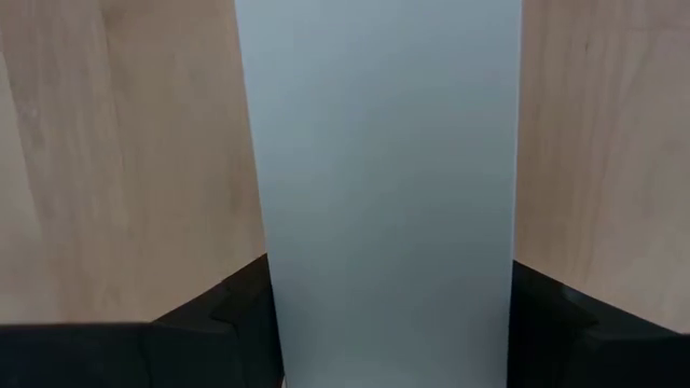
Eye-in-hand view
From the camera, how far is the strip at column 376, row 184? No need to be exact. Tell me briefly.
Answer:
That's 7 cm.
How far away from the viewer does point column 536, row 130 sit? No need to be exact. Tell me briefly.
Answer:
Depth: 11 cm.
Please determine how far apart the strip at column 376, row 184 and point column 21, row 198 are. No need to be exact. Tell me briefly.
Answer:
approx 15 cm
